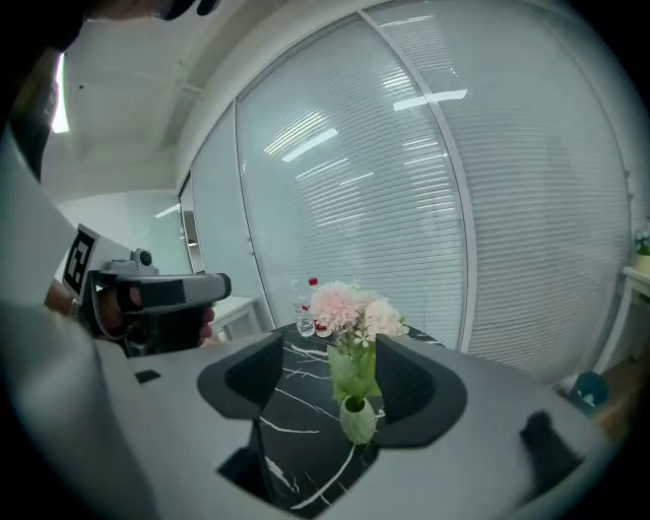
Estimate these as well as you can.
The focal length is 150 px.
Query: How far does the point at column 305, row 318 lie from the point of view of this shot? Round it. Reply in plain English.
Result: The estimated depth of the point at column 305, row 318 from the camera is 57 cm.
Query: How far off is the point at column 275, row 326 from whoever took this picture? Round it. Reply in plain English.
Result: Measured from the camera, the point at column 275, row 326 is 106 cm away.
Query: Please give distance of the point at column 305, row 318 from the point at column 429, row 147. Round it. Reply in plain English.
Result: The direct distance between the point at column 305, row 318 and the point at column 429, row 147 works out to 79 cm.
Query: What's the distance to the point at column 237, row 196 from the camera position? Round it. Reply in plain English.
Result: Relative to the camera, the point at column 237, row 196 sits at a depth of 96 cm.
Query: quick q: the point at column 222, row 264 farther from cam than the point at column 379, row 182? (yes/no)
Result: yes
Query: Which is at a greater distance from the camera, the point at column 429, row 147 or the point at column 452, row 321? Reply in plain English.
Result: When the point at column 429, row 147 and the point at column 452, row 321 are compared by camera distance, the farther is the point at column 452, row 321.
